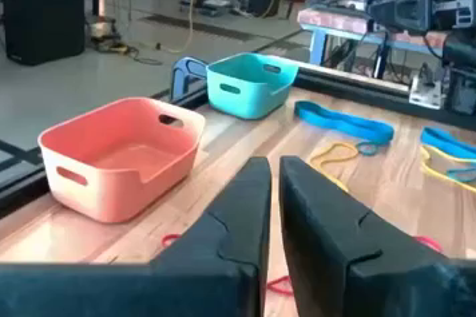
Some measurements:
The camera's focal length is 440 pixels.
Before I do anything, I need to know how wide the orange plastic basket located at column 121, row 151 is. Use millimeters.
158 mm
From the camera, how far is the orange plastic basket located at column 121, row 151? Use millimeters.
475 mm
